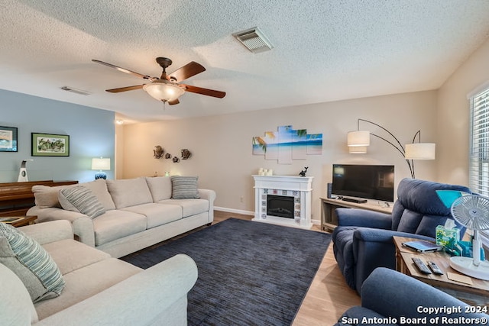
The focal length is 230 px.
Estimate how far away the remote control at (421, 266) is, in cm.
127.1
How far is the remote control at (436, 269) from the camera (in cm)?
124.2
